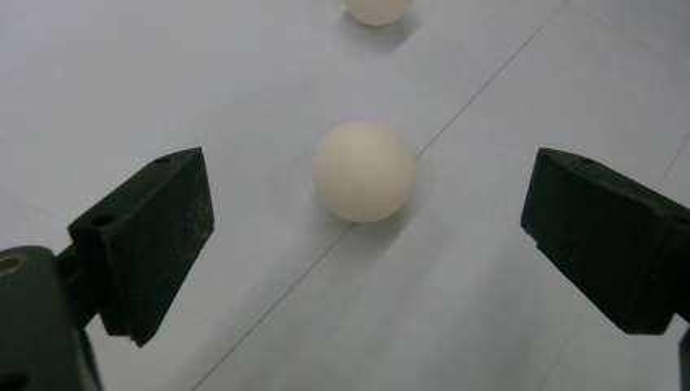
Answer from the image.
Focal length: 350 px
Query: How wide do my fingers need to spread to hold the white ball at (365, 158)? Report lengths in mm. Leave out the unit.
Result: 37
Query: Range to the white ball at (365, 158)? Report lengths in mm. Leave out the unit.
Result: 124
